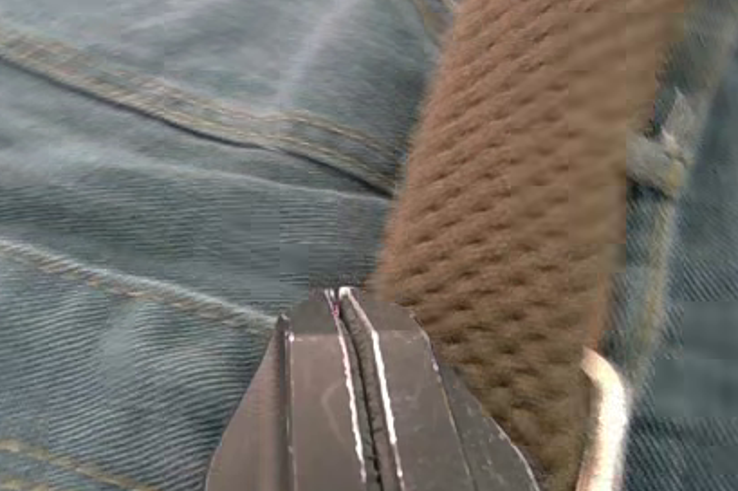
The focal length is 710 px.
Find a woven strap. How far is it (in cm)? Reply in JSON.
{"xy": [506, 228], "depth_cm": 9.7}
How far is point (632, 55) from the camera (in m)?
0.12
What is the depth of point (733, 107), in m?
0.15
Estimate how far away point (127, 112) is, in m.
0.17
